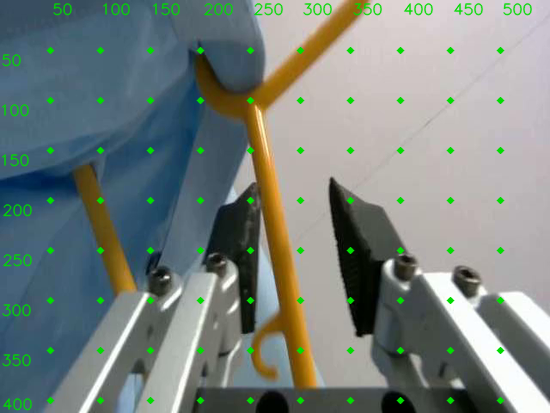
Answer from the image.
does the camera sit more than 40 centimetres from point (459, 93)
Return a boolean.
True
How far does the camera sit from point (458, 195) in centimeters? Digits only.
60.4
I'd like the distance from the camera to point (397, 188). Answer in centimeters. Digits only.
61.6
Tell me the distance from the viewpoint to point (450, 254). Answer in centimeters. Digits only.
60.0
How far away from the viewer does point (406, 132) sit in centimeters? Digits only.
61.5
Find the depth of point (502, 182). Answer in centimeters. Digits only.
58.0
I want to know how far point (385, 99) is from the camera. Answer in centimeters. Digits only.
62.6
